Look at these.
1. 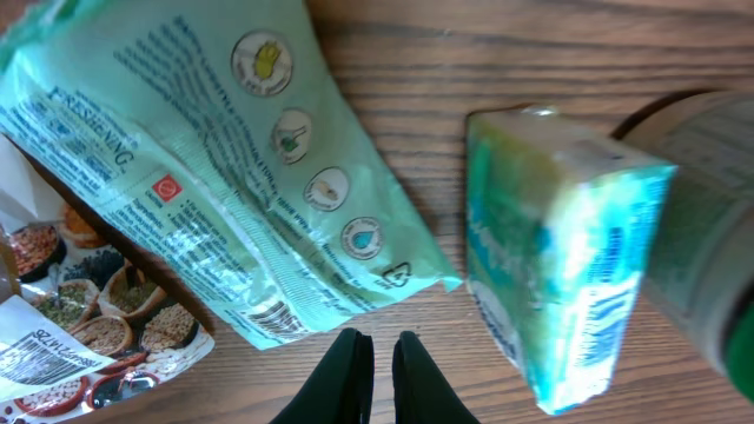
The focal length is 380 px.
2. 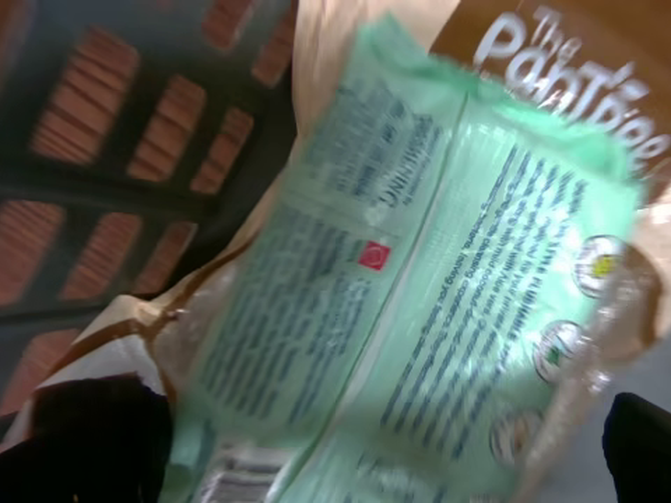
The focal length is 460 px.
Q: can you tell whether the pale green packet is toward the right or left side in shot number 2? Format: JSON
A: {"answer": "right"}
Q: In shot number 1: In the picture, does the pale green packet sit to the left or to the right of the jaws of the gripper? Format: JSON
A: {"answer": "left"}
